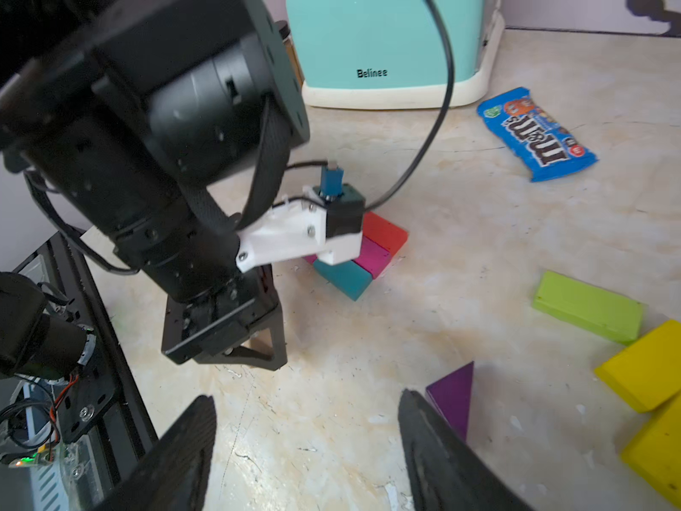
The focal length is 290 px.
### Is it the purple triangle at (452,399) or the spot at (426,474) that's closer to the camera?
spot at (426,474)

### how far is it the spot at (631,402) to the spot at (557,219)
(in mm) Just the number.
151

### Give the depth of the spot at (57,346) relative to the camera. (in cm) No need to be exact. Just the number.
29

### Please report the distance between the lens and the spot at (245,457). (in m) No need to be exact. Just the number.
0.25

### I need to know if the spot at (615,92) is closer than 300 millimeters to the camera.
No.

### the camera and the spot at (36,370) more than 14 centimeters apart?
Yes.

